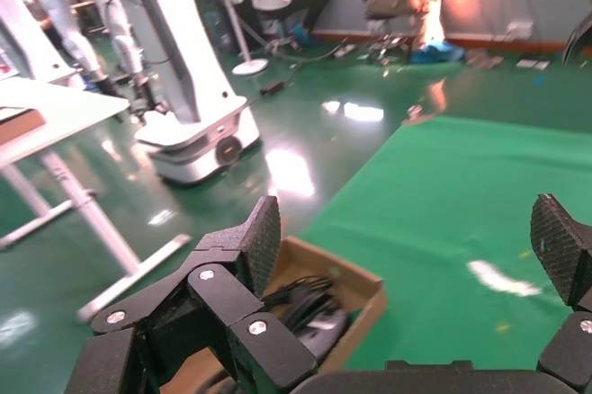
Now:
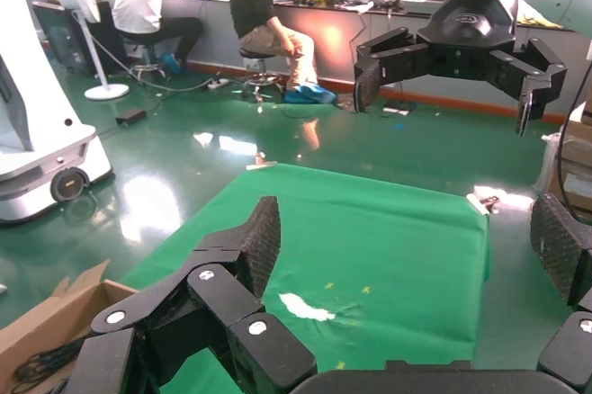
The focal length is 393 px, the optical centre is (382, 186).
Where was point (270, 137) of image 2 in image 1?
[396, 101]
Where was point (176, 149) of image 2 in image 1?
[311, 117]
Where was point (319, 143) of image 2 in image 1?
[447, 105]
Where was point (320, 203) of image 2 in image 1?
[493, 159]
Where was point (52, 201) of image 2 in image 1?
[217, 165]
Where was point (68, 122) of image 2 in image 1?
[225, 95]
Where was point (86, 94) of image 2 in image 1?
[234, 70]
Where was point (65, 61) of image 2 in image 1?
[216, 43]
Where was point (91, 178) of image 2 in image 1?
[244, 145]
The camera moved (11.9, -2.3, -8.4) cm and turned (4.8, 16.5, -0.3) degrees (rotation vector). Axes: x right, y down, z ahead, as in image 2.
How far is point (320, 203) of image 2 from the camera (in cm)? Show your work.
In image 1: (493, 159)
Lens distortion: small
Without the rotation = (493, 159) rotated by (-4.8, -16.5, 0.3) degrees = (377, 193)
Parallax in x = 377 - 320 = 57 px
Pixels from centre = 377 - 382 = -5 px
Depth = (focal length * move right - pixels from centre * move ahead) / parallax = (393 * 11.9 - (-5) * (-8.4)) / 57 = (4676.7 - 42) / 57 = 4634.7 / 57 = 81.3 cm
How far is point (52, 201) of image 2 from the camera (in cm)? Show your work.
In image 1: (217, 165)
Lens distortion: small
Without the rotation = (217, 165) rotated by (-4.8, -16.5, 0.3) degrees = (61, 196)
Parallax in x = 61 - 52 = 9 px, too small to triangulate
Estimated depth ~ 185.5 cm
